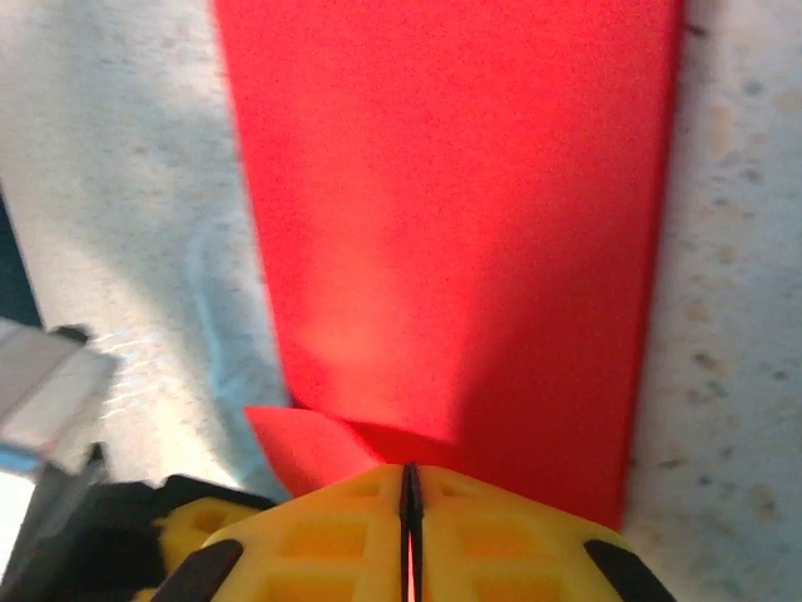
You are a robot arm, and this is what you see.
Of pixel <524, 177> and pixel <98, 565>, pixel <524, 177> is lower.
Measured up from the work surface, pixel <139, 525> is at 0.05 m.
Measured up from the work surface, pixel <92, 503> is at 0.05 m.
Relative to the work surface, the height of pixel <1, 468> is 0.07 m.
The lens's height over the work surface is 0.07 m.
